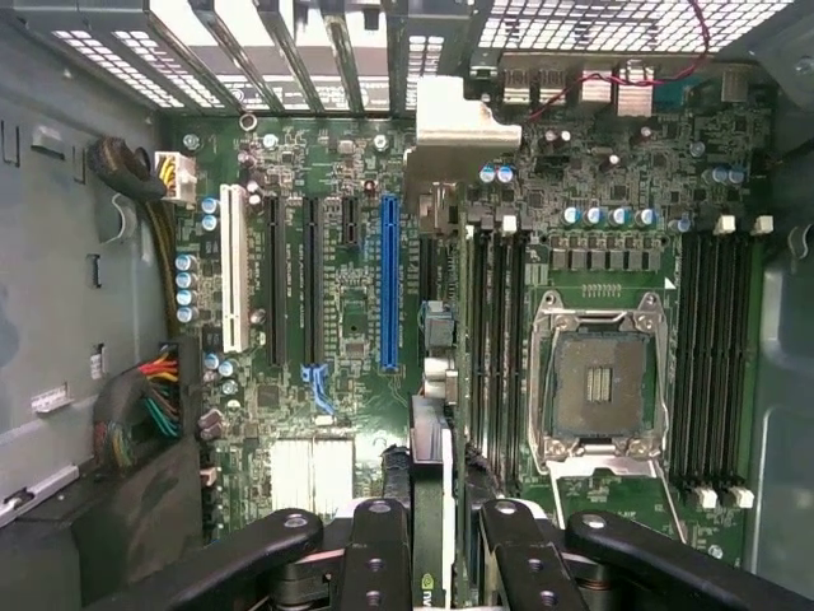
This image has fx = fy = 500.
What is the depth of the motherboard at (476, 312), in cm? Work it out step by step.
Real size ≈ 31.3 cm
Edge pixels: (184, 298), (755, 326)
Apparent size = √((755 − 184)² + (326 − 298)²) = 572 px
Depth = focal length × real size / apparent size = 500 × 31.3 / 572 = 27.4 cm
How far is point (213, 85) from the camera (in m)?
0.222
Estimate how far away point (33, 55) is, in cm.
17.3
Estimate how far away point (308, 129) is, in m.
0.264
